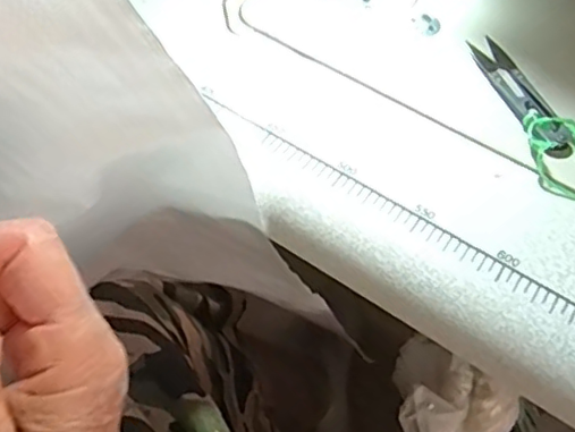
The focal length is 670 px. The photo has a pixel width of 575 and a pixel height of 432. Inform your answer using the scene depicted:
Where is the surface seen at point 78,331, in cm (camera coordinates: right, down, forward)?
(-5.7, 3.2, 18.3)

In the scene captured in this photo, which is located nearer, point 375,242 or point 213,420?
point 375,242

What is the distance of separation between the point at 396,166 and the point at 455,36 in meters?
0.118

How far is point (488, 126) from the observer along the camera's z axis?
39.6 centimetres

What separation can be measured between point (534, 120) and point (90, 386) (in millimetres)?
304

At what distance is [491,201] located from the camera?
1.202 ft

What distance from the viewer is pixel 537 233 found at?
0.356m

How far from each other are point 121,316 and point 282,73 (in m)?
0.245

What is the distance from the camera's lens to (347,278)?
0.366 meters

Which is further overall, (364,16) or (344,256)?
(364,16)

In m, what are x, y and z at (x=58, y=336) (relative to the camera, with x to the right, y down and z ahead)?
(-0.062, 0.032, 0.181)

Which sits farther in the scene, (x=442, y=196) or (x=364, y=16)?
(x=364, y=16)

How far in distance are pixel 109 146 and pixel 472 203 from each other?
19.4cm

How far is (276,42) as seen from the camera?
1.423ft

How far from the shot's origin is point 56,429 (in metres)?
0.175

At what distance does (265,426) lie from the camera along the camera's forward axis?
0.680 metres

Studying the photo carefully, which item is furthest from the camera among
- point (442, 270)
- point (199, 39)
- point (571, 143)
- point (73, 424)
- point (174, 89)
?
point (199, 39)

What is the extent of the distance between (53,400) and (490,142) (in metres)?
0.296

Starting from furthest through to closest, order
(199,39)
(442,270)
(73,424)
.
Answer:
(199,39) → (442,270) → (73,424)

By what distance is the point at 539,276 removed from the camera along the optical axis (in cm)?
34.2

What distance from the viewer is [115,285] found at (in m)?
0.579

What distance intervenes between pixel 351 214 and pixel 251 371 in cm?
36.7

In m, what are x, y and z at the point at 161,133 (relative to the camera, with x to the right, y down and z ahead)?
(-0.057, -0.038, 0.304)
